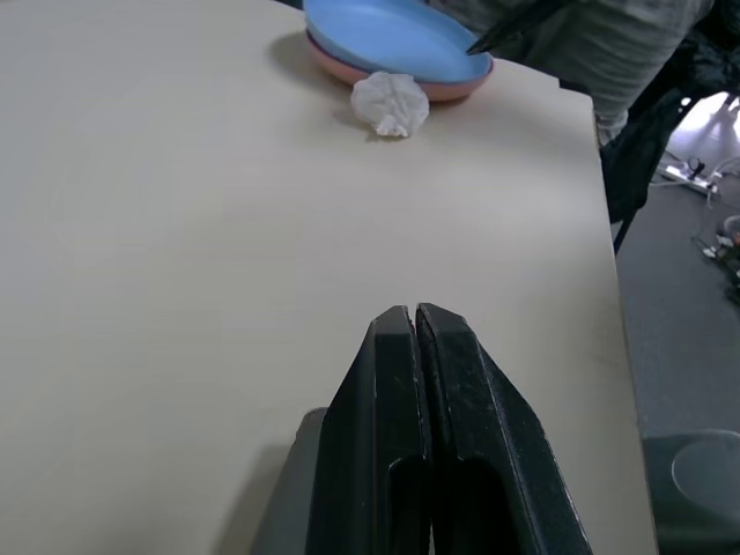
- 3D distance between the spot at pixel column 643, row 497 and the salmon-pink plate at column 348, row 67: 0.359m.
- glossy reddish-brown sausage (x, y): No glossy reddish-brown sausage in view.
